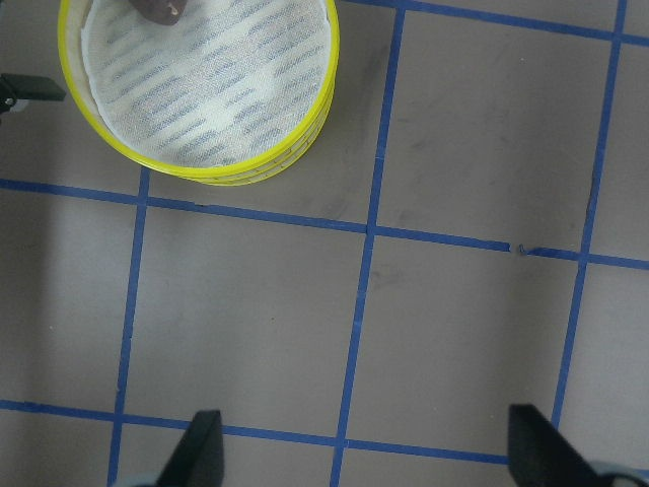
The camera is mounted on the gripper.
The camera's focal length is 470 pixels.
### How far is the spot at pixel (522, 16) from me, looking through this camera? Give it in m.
The spot at pixel (522, 16) sits about 0.494 m away.

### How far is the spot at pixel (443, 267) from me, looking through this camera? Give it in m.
The spot at pixel (443, 267) sits about 0.512 m away.

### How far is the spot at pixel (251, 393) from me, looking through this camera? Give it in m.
The spot at pixel (251, 393) sits about 0.515 m away.

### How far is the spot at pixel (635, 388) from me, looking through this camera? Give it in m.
The spot at pixel (635, 388) sits about 0.530 m away.

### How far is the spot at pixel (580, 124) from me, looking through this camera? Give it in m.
The spot at pixel (580, 124) sits about 0.504 m away.

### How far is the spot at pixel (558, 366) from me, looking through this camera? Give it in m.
The spot at pixel (558, 366) sits about 0.525 m away.

